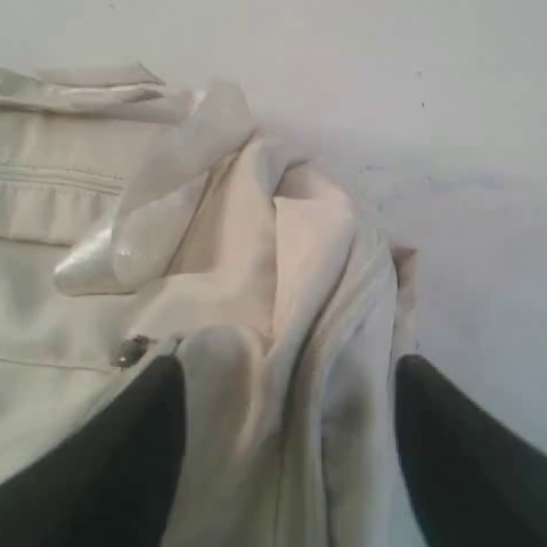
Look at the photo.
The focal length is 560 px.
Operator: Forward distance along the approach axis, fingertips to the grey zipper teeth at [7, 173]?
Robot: I'd say 20.1 centimeters.
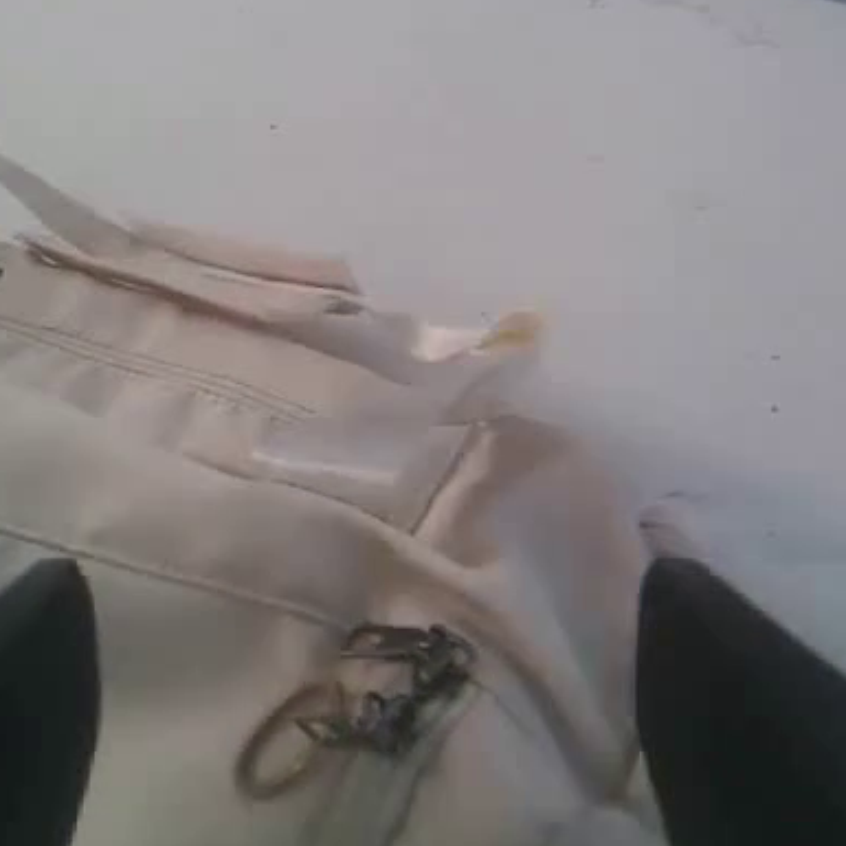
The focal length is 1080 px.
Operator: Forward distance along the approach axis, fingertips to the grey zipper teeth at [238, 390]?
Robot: I'd say 25.0 centimeters.
